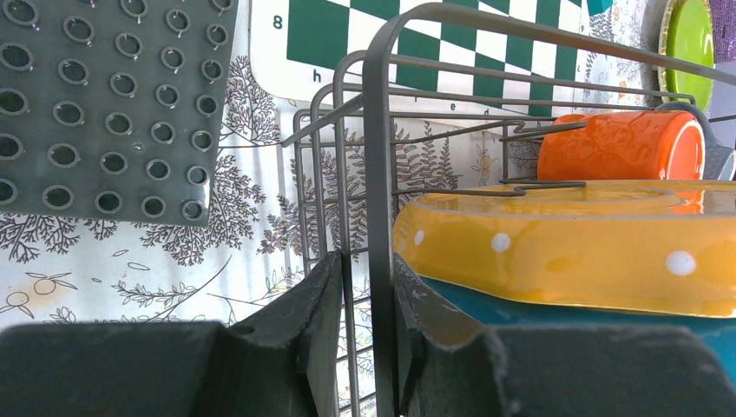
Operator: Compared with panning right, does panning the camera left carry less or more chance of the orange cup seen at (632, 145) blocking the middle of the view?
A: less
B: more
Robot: A: less
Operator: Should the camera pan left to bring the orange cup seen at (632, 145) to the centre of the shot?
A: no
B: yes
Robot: A: no
